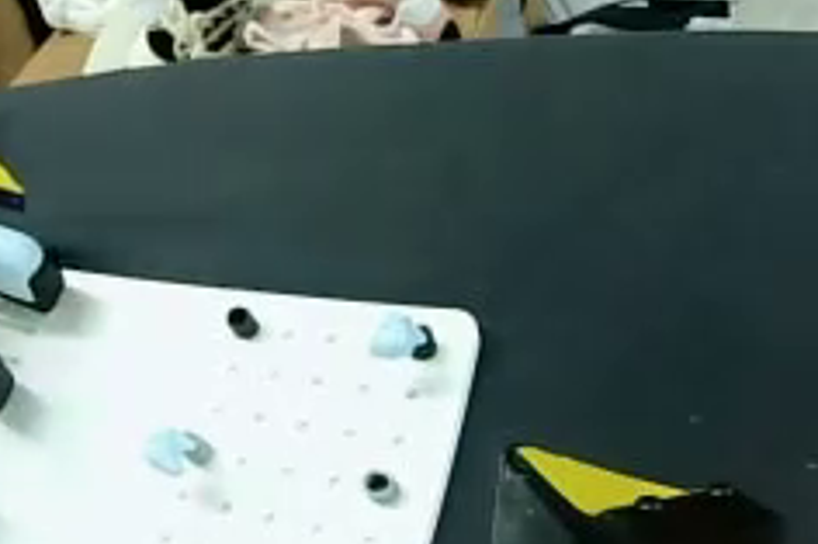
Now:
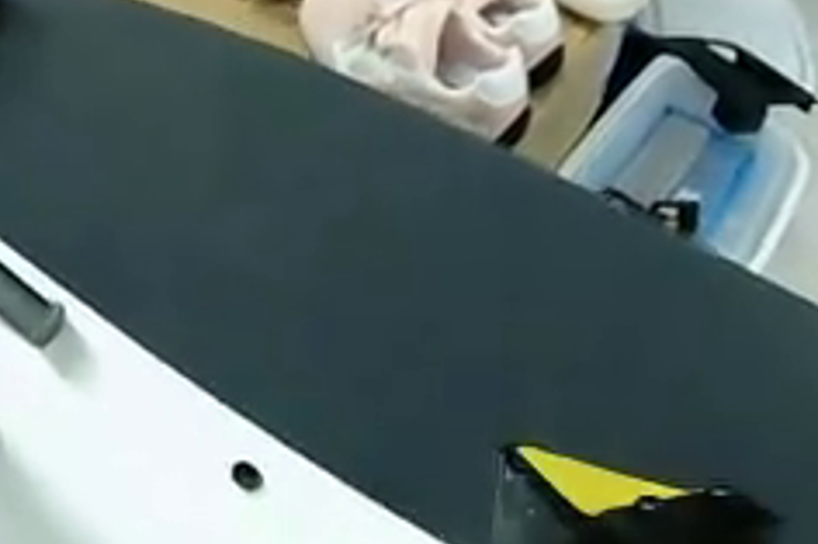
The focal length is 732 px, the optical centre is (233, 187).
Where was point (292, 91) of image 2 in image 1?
[206, 78]
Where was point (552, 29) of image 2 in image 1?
[436, 8]
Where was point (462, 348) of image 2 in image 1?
[397, 173]
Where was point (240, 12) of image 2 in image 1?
hidden
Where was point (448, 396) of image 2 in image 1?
[399, 209]
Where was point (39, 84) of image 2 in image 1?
[9, 158]
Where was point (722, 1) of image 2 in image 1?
out of view
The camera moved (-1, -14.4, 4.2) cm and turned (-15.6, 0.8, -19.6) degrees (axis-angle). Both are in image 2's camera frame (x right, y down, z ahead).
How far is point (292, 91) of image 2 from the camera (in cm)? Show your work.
In image 1: (206, 78)
Lens distortion: small
Corrected for the turn = (206, 78) rotated by (15.6, -0.8, 19.6) degrees = (270, -141)
Parallax in y = -141 − 91 = -232 px
Pixels from centre = -141 − 187 = -328 px
Depth = (focal length × move down − pixels from centre × move ahead) ÷ parallax = (732 × (-14.4) − (-328) × 4.2) ÷ (-232) = (-10540.8 − (-1377.6)) ÷ (-232) = -9163.2 ÷ (-232) = 39.5 cm
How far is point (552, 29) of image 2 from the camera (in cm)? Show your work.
In image 1: (436, 8)
Lens distortion: too large to triangulate
Estimated depth ≈ 60.3 cm
